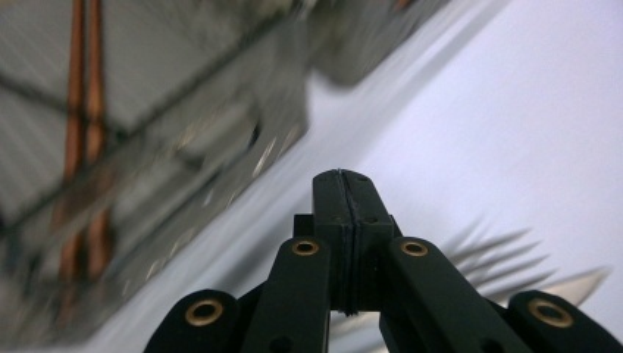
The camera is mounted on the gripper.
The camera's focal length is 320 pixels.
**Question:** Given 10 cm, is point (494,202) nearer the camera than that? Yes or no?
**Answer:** no

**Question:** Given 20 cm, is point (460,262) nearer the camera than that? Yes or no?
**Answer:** yes

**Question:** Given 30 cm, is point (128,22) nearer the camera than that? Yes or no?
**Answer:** yes

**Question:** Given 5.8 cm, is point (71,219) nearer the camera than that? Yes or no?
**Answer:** no

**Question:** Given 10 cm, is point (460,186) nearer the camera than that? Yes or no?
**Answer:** no

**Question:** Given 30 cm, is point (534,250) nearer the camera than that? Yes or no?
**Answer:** yes

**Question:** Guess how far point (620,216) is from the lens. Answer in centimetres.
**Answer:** 14.4

